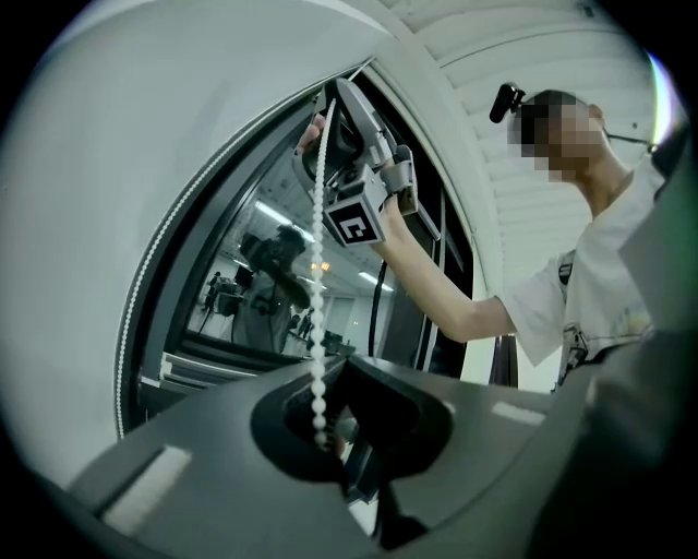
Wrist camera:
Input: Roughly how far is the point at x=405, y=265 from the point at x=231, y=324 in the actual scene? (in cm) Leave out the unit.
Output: 28.9
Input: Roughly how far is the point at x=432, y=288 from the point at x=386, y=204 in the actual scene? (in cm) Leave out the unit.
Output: 14.4
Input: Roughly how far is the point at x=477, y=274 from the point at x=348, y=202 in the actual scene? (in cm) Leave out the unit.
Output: 185.5
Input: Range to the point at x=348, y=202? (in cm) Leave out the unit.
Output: 14.5
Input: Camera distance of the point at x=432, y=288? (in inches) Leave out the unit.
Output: 9.4
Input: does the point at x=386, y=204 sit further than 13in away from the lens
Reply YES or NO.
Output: NO
